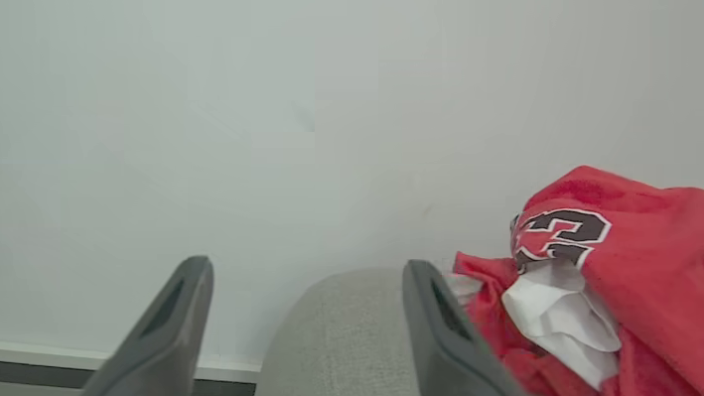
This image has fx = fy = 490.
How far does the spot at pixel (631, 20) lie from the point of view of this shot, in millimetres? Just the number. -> 552
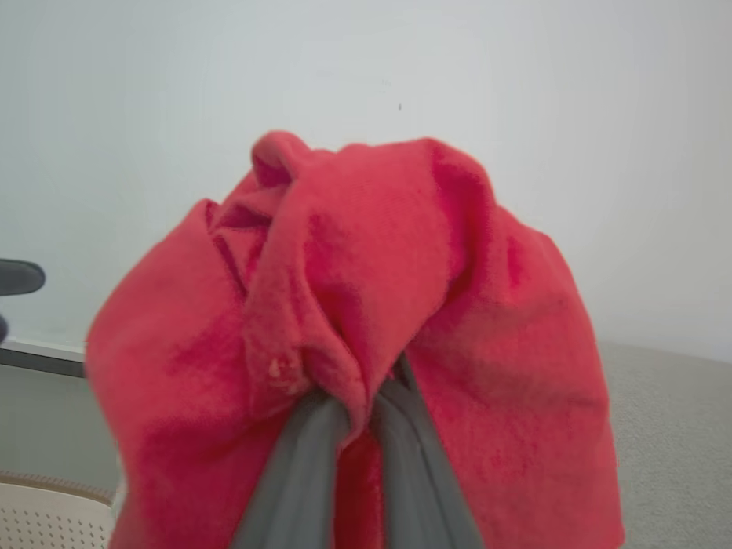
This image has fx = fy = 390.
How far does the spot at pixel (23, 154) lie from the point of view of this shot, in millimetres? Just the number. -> 571
